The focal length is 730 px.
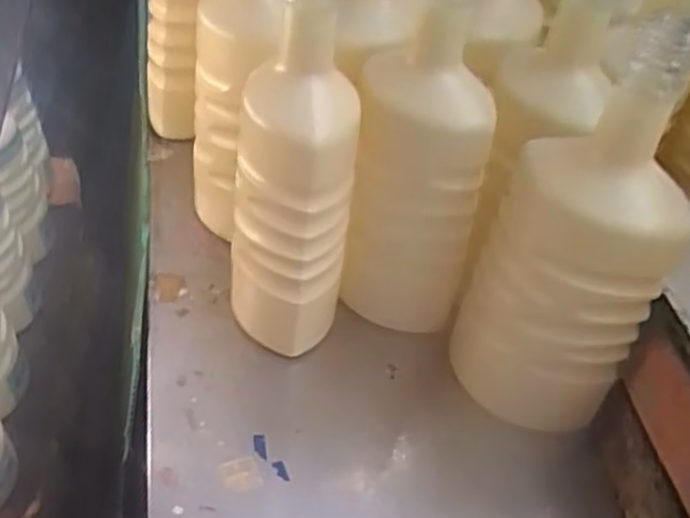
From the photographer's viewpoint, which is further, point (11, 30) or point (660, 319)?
point (11, 30)

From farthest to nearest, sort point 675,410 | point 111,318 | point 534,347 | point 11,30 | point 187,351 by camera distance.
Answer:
1. point 111,318
2. point 11,30
3. point 187,351
4. point 534,347
5. point 675,410

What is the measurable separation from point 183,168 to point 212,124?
14.3cm

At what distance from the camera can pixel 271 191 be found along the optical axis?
0.440 meters

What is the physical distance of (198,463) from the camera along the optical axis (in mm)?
442

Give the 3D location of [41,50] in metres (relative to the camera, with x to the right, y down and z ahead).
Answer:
(-0.548, -0.370, 1.335)

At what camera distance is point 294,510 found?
1.404 feet

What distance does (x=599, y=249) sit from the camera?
15.66 inches

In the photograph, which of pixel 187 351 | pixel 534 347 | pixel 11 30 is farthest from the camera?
pixel 11 30

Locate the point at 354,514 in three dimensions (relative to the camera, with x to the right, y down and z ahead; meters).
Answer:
(0.006, 0.157, 0.432)

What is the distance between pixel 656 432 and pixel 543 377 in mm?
74

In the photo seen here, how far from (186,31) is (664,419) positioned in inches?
17.95

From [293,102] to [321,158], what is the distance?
34 mm

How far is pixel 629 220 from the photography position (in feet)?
1.286

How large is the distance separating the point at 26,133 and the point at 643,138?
711 millimetres

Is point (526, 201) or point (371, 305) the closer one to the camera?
point (526, 201)

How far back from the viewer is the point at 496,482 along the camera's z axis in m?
0.465

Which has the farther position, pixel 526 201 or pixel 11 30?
pixel 11 30

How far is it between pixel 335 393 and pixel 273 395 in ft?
0.145

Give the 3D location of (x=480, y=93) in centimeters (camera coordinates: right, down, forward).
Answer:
(7.7, -9.3, 44.6)

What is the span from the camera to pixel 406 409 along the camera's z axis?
0.502 metres

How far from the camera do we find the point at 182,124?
66.8 cm

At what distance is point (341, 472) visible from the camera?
457 millimetres
